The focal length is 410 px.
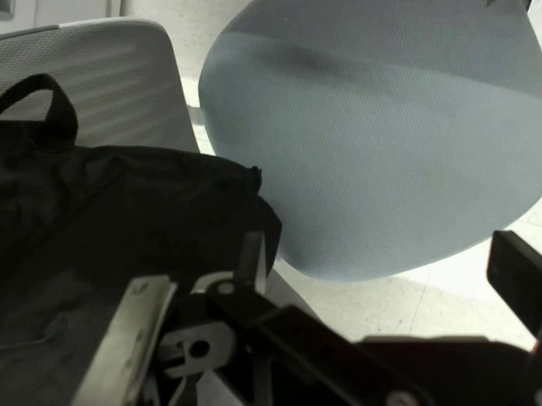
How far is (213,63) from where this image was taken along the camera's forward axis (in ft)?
2.087

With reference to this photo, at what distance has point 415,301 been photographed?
3.873 feet

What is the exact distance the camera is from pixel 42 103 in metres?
0.387

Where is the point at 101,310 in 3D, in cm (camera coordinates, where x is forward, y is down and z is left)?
(25.8, 6.5, 10.1)

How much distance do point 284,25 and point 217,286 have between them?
532mm

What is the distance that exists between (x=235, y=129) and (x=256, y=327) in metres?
0.587

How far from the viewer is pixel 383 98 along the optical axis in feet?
1.892

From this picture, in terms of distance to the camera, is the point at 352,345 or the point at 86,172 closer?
the point at 352,345

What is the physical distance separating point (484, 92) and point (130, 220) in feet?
1.589

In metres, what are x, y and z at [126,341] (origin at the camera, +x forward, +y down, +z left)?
(0.095, 0.031, 0.032)

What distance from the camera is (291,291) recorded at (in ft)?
2.067

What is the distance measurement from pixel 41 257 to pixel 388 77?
0.470 metres

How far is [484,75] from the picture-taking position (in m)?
0.535

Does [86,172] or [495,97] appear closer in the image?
[86,172]

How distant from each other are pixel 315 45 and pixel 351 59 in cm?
5.4

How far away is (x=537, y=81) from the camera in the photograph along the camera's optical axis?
0.529 meters

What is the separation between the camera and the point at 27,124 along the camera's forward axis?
350mm

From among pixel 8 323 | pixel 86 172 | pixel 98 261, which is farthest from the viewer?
pixel 86 172

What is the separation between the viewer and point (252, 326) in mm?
93

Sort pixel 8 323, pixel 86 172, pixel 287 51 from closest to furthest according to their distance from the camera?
pixel 8 323 → pixel 86 172 → pixel 287 51

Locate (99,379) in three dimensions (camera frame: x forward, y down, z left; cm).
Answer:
(8.4, 3.5, 3.3)

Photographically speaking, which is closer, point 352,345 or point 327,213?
point 352,345

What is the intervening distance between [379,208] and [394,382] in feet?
1.894
